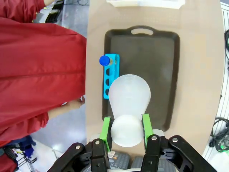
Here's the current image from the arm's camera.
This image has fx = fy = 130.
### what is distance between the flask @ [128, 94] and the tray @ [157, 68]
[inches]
12.9 inches

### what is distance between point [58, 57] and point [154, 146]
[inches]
18.9 inches

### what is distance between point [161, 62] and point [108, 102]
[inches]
10.8 inches

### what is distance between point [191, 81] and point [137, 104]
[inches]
15.3 inches

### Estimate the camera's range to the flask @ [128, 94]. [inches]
7.5 inches

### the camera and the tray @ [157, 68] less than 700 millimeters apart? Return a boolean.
true

